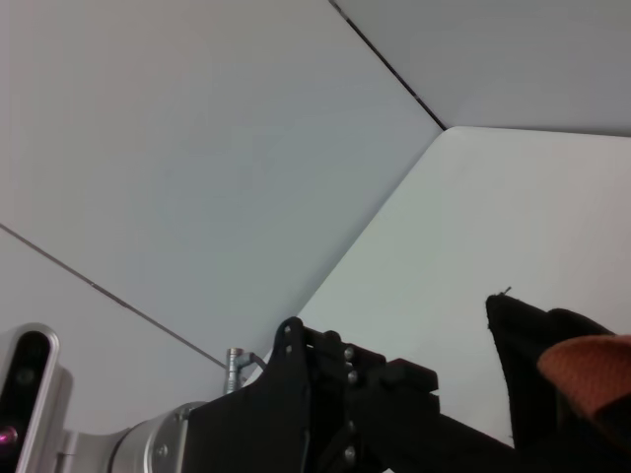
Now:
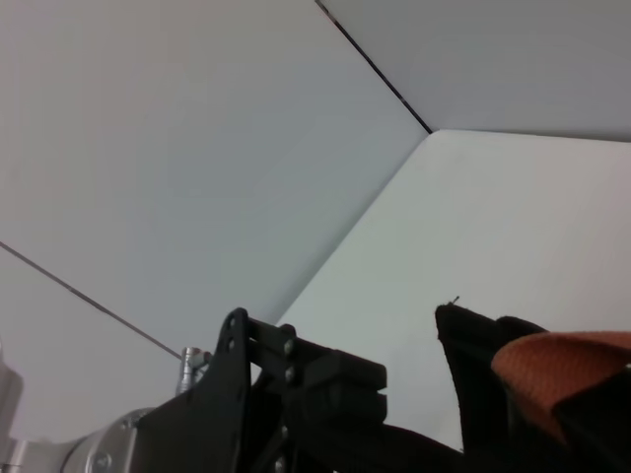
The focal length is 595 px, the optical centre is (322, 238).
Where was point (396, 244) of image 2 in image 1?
[410, 240]
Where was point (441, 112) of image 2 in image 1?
[453, 108]
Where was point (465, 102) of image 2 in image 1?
[478, 99]
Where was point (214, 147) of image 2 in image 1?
[231, 146]
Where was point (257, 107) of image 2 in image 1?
[273, 107]
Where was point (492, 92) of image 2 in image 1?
[505, 88]
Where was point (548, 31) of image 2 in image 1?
[560, 29]
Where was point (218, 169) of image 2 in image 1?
[235, 168]
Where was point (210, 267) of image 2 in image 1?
[228, 263]
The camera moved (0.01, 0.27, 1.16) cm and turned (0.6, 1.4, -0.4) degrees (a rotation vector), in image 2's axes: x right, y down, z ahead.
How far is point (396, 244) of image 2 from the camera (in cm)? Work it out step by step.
Same point in image 1: (410, 240)
Lens distortion: small
Without the rotation = (410, 240) rotated by (-0.6, -1.4, 0.4) degrees = (395, 247)
Shift in y = 247 − 244 = 3 px, too small to triangulate
Depth by eye ≈ 66.4 cm
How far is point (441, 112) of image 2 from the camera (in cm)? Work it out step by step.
Same point in image 1: (453, 108)
Lens distortion: small
Without the rotation = (453, 108) rotated by (-0.6, -1.4, 0.4) degrees = (438, 116)
Shift in y = 116 − 112 = 4 px, too small to triangulate
Depth by eye ≈ 69.0 cm
